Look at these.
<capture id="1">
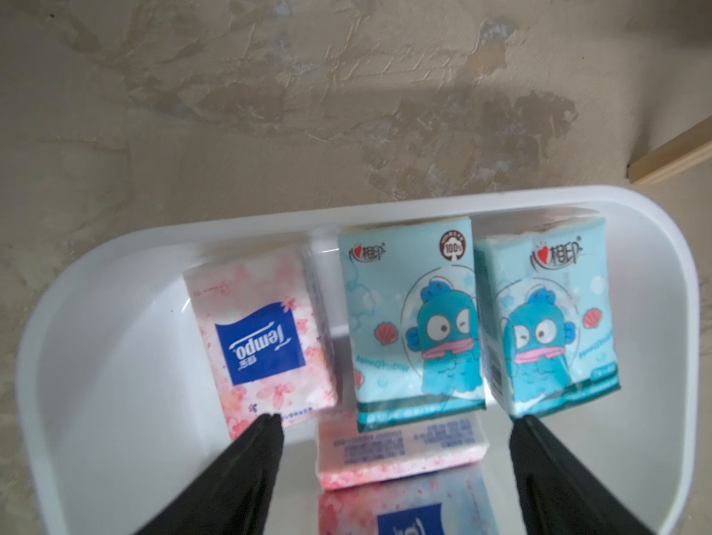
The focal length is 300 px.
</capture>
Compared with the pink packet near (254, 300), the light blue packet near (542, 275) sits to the right in the photo.
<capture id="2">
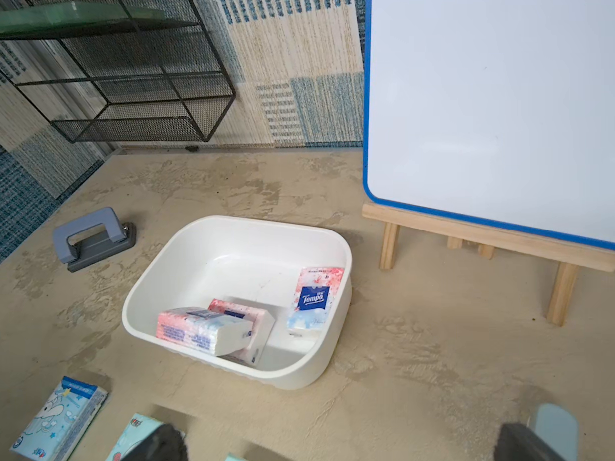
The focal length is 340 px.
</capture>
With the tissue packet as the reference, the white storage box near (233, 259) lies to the right in the picture.
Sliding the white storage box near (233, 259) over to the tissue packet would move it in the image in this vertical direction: down.
